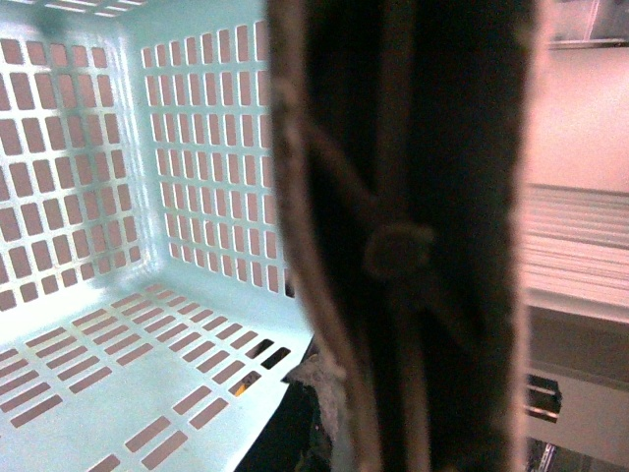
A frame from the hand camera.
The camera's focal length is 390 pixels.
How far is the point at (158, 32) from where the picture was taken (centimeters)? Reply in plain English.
The depth of the point at (158, 32) is 26.2 cm.
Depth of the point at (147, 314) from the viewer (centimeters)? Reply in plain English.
From where the picture was taken, the point at (147, 314) is about 30.0 cm away.
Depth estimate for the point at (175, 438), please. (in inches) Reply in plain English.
The z-distance from the camera to the point at (175, 438) is 8.4 in.
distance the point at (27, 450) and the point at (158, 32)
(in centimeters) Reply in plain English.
A straight line from the point at (27, 450) to the point at (158, 32) would be 26.1 cm long.
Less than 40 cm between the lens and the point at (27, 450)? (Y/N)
Y.
